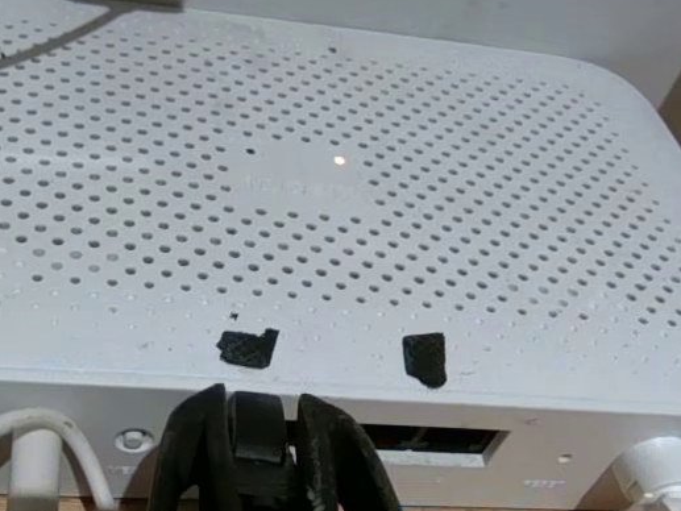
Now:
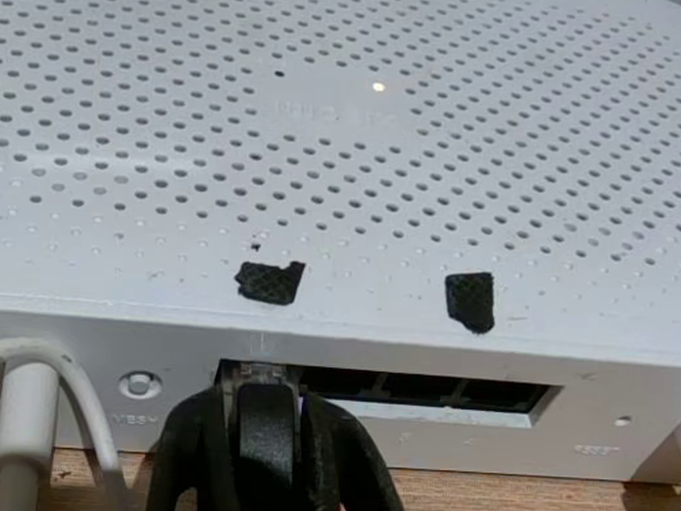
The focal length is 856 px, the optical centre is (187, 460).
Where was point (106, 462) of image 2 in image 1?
[105, 509]
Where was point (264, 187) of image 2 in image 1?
[239, 260]
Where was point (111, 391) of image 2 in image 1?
[108, 447]
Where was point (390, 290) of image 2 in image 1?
[354, 351]
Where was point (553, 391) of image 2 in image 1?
[502, 435]
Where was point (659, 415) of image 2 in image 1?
[596, 452]
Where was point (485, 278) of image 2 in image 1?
[437, 338]
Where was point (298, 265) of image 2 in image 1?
[272, 331]
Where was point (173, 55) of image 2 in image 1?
[153, 137]
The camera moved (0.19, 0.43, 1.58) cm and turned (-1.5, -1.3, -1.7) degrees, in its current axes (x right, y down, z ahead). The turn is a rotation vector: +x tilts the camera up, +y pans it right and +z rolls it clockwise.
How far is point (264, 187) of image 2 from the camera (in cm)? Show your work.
In image 1: (239, 260)
Lens distortion: small
With the camera's turn undone = (239, 260) rotated by (1.5, 1.3, 1.7) degrees = (265, 238)
Disparity in y = 238 - 187 = 51 px
Pixels from centre = 238 - 460 = -222 px
Depth = (focal length × move down - pixels from centre × move ahead) / disparity = (856 × 0.43 - (-222) × 1.58) / 51 = (368.08 - (-350.76)) / 51 = 718.84 / 51 = 14.1 cm
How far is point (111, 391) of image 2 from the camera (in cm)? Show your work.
In image 1: (108, 447)
Lens distortion: small
With the camera's turn undone = (108, 447) rotated by (1.5, 1.3, 1.7) degrees = (128, 423)
Disparity in y = 423 - 391 = 32 px
Pixels from centre = 423 - 460 = -37 px
Depth = (focal length × move down - pixels from centre × move ahead) / disparity = (856 × 0.43 - (-37) × 1.58) / 32 = (368.08 - (-58.46)) / 32 = 426.54 / 32 = 13.3 cm
